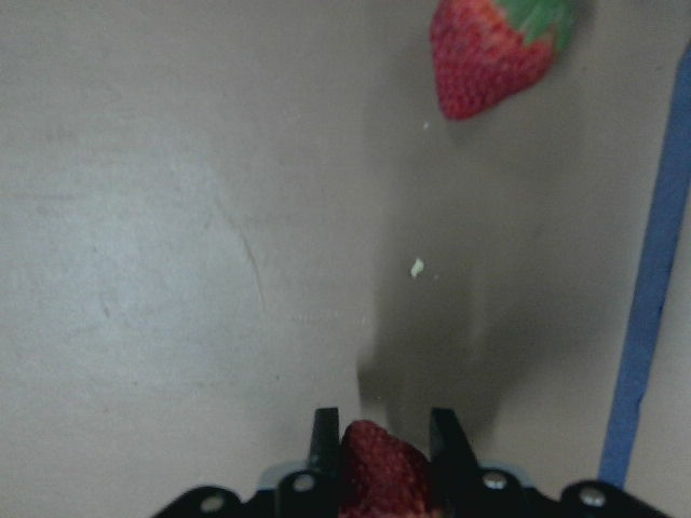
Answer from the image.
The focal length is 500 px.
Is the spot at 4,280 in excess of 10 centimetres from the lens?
Yep
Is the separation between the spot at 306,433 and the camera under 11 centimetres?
Nope
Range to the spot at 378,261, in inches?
Somewhere near 6.1 inches.
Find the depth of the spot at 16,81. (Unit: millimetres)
Its depth is about 146 millimetres.
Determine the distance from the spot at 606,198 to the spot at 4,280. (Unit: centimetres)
About 19.1 centimetres, straight-line.
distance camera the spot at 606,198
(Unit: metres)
Roughly 0.147 metres.
